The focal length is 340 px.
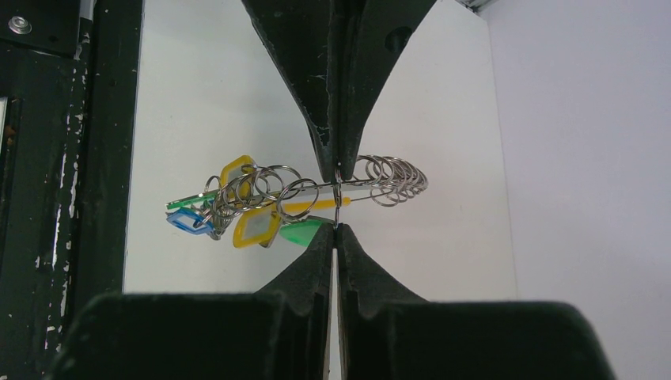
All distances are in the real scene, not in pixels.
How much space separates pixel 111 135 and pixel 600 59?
77.6cm

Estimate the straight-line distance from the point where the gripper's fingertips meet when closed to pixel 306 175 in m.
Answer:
0.290

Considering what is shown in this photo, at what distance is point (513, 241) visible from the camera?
0.718 meters

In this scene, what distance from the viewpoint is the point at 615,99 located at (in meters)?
0.592

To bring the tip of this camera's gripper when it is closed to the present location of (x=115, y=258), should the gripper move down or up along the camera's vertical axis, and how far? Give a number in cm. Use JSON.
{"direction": "down", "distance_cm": 4.4}

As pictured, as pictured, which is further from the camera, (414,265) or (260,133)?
(414,265)

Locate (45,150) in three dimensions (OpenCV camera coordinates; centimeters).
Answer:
(-24.3, -3.3, 27.9)

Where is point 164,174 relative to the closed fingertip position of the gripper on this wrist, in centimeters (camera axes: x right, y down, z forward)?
(-17.0, -3.3, 18.4)

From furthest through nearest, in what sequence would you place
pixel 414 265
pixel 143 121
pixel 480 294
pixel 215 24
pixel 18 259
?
pixel 480 294, pixel 414 265, pixel 215 24, pixel 143 121, pixel 18 259

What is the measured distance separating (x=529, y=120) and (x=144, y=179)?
71.5 cm

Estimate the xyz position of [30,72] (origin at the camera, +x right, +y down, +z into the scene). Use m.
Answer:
(-0.256, -0.098, 0.281)

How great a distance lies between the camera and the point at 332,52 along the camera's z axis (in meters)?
0.097

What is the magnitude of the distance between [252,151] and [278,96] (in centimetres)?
8.4

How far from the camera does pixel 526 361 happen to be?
1.19 inches

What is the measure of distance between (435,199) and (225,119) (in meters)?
0.367

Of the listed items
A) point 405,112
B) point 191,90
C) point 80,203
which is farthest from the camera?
point 405,112

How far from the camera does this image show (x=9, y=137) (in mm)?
268

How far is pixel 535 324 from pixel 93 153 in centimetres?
37.5

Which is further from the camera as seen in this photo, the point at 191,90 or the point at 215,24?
the point at 215,24

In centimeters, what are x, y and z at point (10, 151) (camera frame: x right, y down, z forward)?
(-25.9, -3.1, 26.7)

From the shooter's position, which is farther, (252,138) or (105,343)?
(252,138)

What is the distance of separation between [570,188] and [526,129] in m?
0.152

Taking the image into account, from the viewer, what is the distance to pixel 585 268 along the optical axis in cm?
61.0

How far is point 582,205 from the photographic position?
24.42 inches

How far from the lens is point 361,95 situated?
0.372ft

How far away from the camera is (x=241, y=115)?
39.3 centimetres

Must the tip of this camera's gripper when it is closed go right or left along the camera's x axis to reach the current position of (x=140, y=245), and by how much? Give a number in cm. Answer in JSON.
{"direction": "left", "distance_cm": 18.1}
